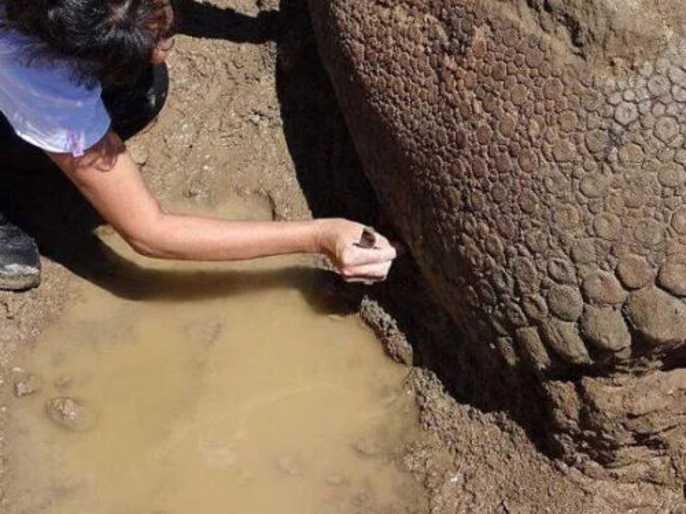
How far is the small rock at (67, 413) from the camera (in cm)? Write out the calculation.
Endpoints: (45, 413), (86, 414)
Real size ~ 7.1 cm
Size in pixels = sqrt((86 - 45)**2 + (414 - 413)**2) = 41 px
Focal length ~ 1160 px
Depth = focal length * real size / size in pixels = 1160 * 7.1 / 41 = 200.9 cm
